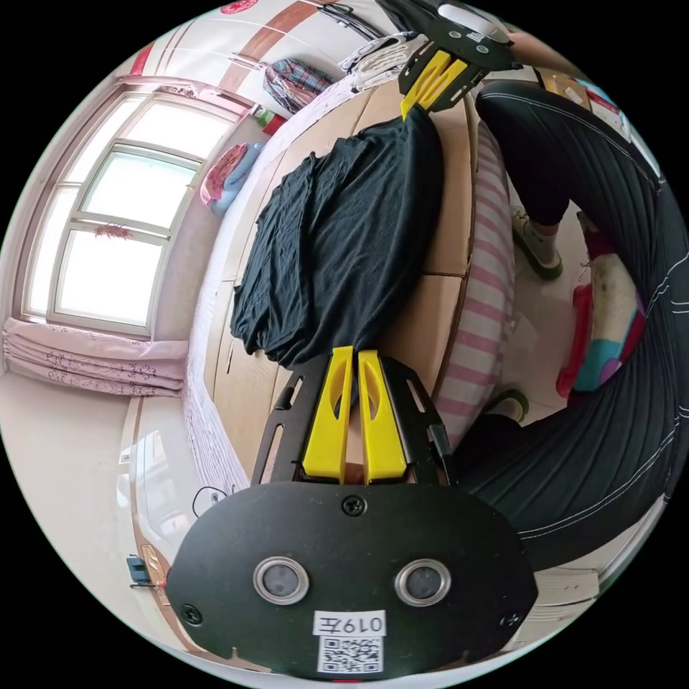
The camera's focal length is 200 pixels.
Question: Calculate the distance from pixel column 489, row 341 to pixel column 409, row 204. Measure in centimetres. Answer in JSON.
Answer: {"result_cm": 21.1}

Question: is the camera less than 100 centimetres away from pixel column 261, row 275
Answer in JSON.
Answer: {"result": true}

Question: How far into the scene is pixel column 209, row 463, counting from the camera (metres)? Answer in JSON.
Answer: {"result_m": 1.196}

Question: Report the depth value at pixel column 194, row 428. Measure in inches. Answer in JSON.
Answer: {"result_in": 63.6}

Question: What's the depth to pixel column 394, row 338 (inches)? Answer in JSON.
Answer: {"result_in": 10.1}

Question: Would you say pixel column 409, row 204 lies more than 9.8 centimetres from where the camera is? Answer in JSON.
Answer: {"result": true}

